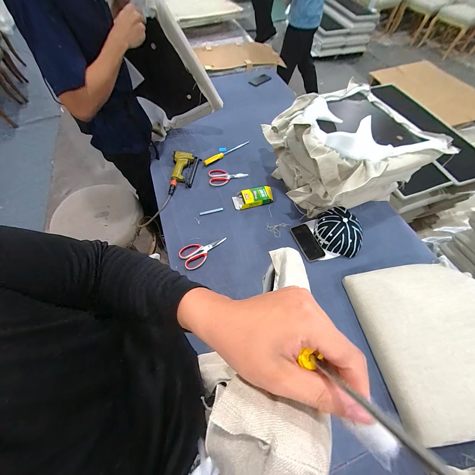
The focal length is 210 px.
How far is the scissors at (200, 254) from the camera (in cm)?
82.8
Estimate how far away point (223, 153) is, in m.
1.08
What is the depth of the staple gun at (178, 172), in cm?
99.8
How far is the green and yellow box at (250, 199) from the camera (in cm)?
94.7
